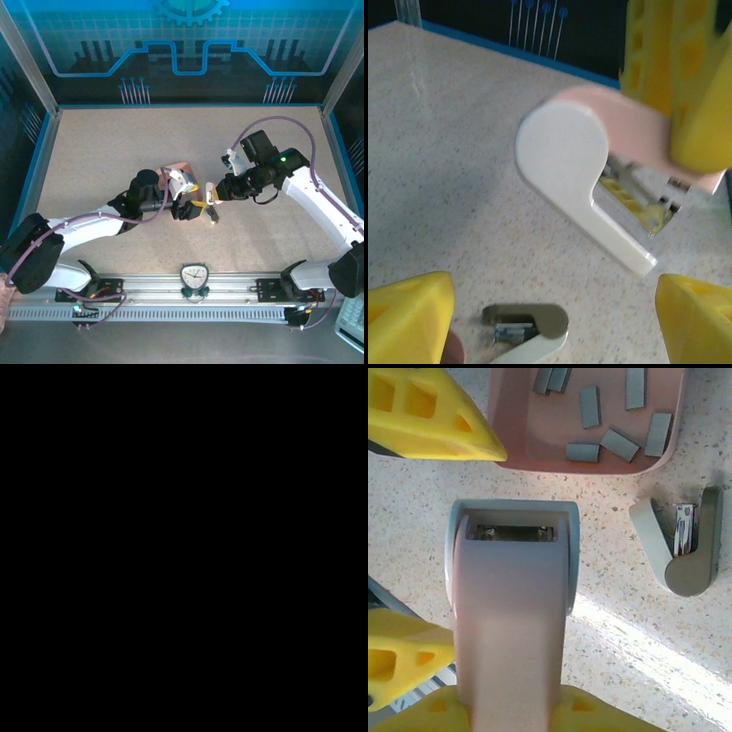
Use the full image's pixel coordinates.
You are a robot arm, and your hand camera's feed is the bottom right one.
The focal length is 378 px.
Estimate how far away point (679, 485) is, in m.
0.24
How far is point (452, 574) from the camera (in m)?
0.08
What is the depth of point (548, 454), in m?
0.29
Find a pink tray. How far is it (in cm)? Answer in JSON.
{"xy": [520, 431], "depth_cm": 29.7}
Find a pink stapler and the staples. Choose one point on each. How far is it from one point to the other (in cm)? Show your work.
Pink stapler: pixel (510, 624), depth ≈ 7.1 cm
Staples: pixel (591, 406), depth ≈ 26.5 cm
Offset in the image plane ≈ 13.9 cm
Depth offset = 26.5 - 7.1 = 19.4 cm
Distance = sqrt(offset in the image plane^2 + depth offset^2) = sqrt(13.9^2 + 19.4^2) = 23.9 cm
